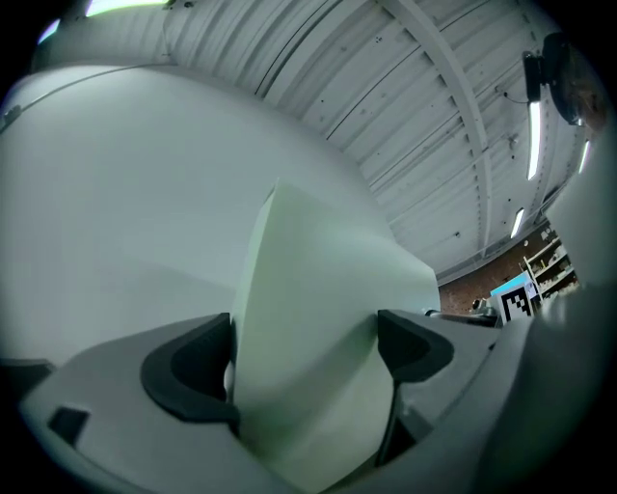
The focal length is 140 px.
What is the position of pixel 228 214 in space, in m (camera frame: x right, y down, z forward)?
(-0.151, -0.058, 0.254)

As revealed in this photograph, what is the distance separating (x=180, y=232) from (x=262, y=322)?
209 mm

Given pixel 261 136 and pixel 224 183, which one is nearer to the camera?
pixel 224 183

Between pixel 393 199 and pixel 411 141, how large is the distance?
2.617ft

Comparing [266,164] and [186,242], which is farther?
[266,164]

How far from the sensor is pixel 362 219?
2.093 ft

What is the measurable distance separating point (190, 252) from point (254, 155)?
13.93 inches

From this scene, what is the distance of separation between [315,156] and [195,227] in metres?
0.702

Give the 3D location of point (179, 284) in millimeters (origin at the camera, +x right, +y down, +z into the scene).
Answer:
(-174, 53, 156)

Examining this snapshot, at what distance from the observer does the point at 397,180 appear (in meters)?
1.557

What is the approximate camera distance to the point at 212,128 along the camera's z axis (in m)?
0.335

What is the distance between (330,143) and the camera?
1181 millimetres

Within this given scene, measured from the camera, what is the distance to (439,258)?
10.031 feet

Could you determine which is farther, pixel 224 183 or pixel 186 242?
pixel 224 183

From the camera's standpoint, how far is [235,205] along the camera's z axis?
273mm

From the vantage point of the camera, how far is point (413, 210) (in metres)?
1.946

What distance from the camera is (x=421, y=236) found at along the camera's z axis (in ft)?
8.028
